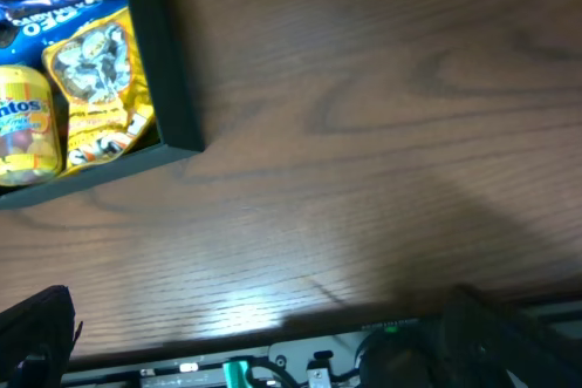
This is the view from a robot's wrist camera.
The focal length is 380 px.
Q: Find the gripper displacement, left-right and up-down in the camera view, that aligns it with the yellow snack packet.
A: Left: 13.9 cm / up: 2.6 cm.
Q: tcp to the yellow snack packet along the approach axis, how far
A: Roughly 25.8 cm.
